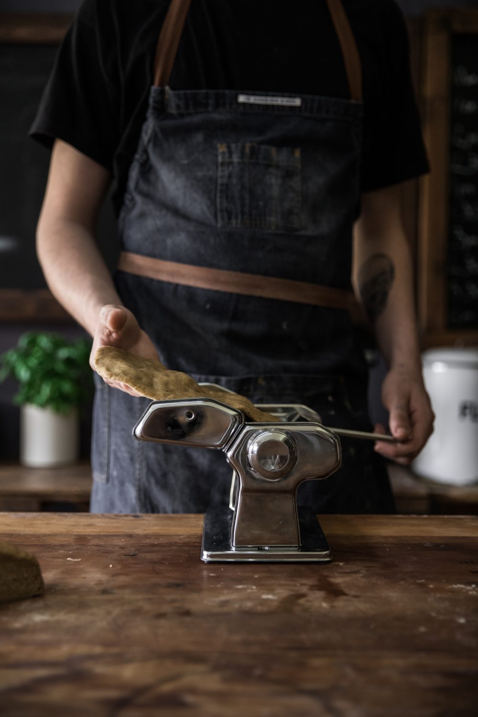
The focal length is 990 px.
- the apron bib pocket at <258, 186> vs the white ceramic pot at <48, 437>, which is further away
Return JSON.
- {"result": "white ceramic pot"}
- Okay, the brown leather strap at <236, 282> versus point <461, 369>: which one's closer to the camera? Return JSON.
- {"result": "brown leather strap at <236, 282>"}
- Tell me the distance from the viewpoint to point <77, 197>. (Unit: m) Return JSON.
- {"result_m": 1.37}
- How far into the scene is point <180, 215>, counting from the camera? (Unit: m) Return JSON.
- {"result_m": 1.33}
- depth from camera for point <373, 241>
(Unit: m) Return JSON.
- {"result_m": 1.52}
